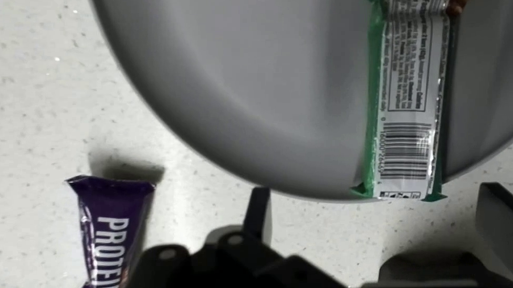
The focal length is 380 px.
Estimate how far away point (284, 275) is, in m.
0.09
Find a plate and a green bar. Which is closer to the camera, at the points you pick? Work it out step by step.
Plate: pixel (247, 67), depth ~ 21.8 cm
Green bar: pixel (407, 93), depth ~ 19.8 cm
Depths: 19.8 < 21.8
Answer: green bar
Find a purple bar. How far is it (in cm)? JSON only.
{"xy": [104, 256], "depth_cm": 23.7}
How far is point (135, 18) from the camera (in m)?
0.20
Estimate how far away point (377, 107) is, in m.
0.20
